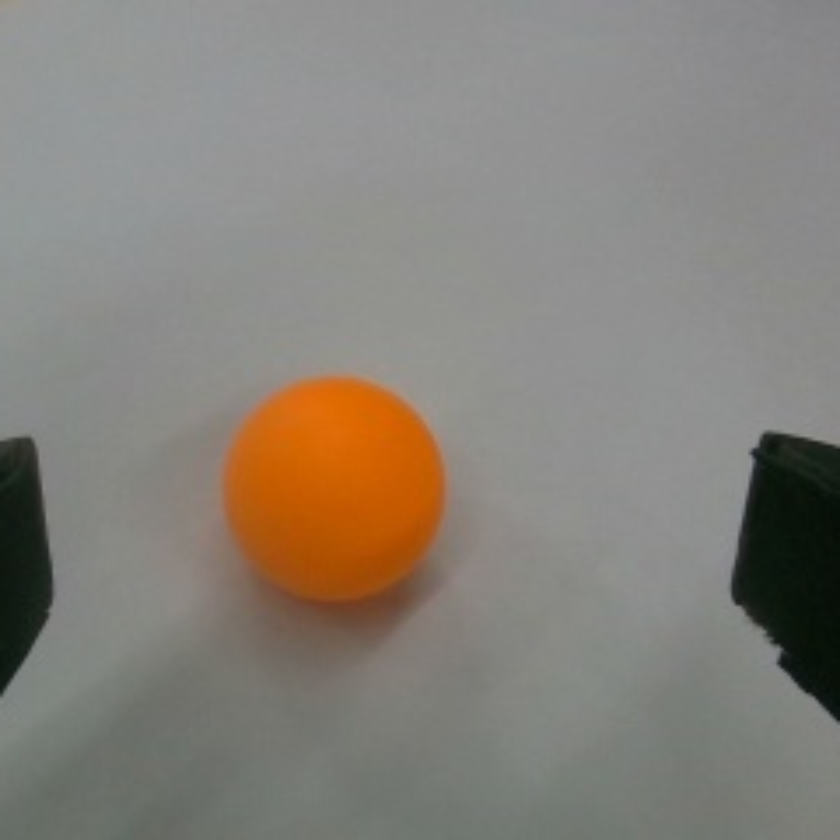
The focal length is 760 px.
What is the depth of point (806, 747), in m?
0.143
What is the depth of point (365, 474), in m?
0.123
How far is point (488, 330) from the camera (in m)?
0.195
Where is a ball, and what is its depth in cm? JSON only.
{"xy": [334, 488], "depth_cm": 12.2}
